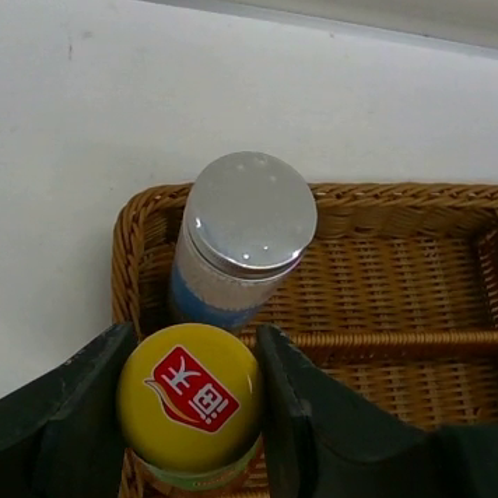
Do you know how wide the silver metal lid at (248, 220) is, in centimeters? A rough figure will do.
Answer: 6
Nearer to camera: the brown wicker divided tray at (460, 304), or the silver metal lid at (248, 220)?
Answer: silver metal lid
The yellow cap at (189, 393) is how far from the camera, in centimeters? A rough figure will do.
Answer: 12
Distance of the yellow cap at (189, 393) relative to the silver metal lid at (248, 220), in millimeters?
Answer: 132
